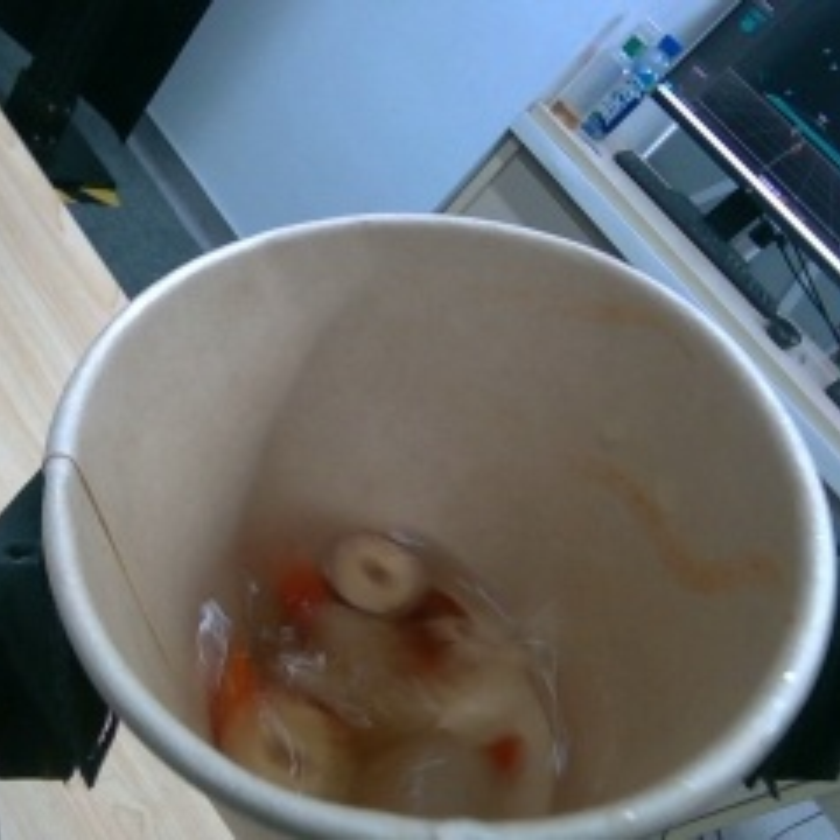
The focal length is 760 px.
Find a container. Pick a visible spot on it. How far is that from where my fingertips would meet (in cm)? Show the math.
Where the fingertips would meet: pixel (383, 464), depth ≈ 11.2 cm
Container: pixel (425, 376), depth ≈ 11.8 cm
Ahead = object depth − fingertip depth = 11.8 − 11.2 = 0.6 cm
Right of the fingertips ≈ 0.7 cm
Down from the fingertips ≈ -1.3 cm
Straight-line distance = √(ahead² + right² + down²) = √(0.6² + 0.7² + (-1.3)²) = 1.6 cm
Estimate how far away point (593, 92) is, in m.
1.342
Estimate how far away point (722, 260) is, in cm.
142.9
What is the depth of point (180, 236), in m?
1.752
